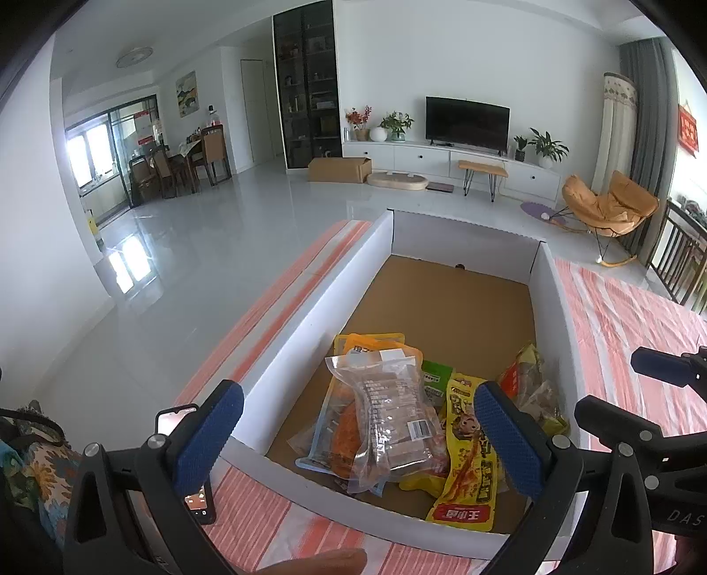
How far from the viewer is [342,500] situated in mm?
124

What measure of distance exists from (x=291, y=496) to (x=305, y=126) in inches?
132.87

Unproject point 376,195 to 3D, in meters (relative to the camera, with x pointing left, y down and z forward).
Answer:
(-0.167, -0.944, 2.243)

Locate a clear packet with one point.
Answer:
[389,416]

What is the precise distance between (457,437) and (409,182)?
8.134 ft

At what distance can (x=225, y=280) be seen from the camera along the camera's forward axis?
150.4cm

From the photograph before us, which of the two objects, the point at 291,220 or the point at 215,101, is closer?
the point at 291,220

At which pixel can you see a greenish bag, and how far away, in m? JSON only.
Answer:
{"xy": [535, 389], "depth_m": 0.201}

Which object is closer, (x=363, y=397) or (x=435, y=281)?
(x=363, y=397)

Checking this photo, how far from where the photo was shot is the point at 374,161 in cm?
258.6

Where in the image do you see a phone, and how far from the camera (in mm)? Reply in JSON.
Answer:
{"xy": [199, 503], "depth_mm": 161}

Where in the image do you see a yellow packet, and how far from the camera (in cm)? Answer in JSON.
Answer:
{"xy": [469, 465], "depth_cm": 17.9}

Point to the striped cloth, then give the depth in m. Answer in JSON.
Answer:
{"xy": [283, 531], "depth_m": 0.164}

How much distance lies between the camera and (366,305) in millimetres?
390

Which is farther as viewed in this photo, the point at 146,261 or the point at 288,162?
the point at 288,162

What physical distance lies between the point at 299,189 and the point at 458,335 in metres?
2.623

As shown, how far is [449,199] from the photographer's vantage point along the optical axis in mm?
2144

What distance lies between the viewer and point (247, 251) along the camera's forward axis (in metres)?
1.721

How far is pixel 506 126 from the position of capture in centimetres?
194.2

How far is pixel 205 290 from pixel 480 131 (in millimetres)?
2754

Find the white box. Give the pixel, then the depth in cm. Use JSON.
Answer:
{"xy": [309, 310], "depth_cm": 26.9}

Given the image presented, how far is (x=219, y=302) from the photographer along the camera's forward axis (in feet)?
4.462

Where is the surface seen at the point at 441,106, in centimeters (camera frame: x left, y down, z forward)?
(-83.9, -195.5, 208.4)
